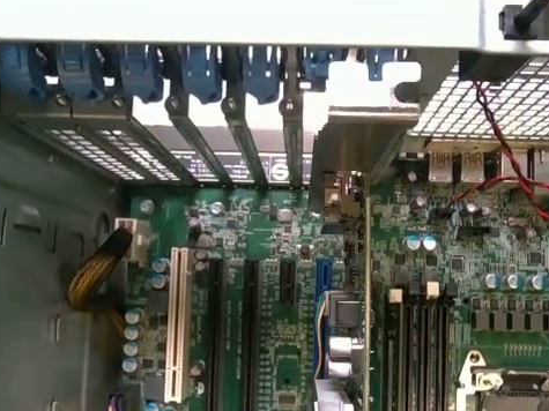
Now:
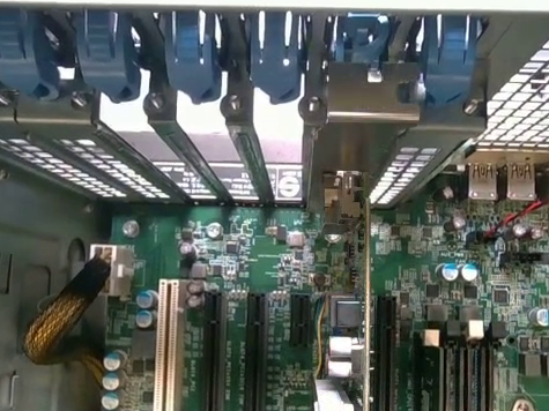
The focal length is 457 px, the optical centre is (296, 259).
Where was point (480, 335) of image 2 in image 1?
[436, 294]
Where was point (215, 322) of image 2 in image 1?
[218, 284]
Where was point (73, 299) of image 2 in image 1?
[106, 256]
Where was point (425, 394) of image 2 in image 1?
[391, 342]
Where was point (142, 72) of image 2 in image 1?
[164, 80]
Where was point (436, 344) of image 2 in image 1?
[399, 301]
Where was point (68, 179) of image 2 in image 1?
[100, 163]
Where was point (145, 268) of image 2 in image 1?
[158, 239]
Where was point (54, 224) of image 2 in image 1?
[87, 200]
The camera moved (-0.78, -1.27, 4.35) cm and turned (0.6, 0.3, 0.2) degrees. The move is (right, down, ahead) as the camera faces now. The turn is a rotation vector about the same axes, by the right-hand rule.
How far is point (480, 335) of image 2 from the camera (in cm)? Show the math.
In image 1: (436, 294)
Lens distortion: small
With the camera's turn undone = (436, 294) rotated by (-0.6, -0.3, -0.2) degrees = (434, 298)
Shift in x = 434 - 480 = -46 px
Pixels from centre = 434 - 296 = 138 px
Depth = (focal length * move right - pixels from centre * move ahead) / shift = (457 * (-0.78) - 138 * 4.35) / (-46) = (-356.46 - 600.3) / (-46) = -956.76 / (-46) = 20.8 cm
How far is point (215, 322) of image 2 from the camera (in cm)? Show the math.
In image 1: (218, 284)
Lens distortion: small
With the camera's turn undone = (218, 284) rotated by (-0.6, -0.3, -0.2) degrees = (216, 289)
Shift in y = 289 - 322 = -33 px
Pixels from centre = 289 - 259 = 30 px
Depth = (focal length * move down - pixels from centre * move ahead) / shift = (457 * (-1.27) - 30 * 4.35) / (-33) = (-580.39 - 130.5) / (-33) = -710.89 / (-33) = 21.5 cm
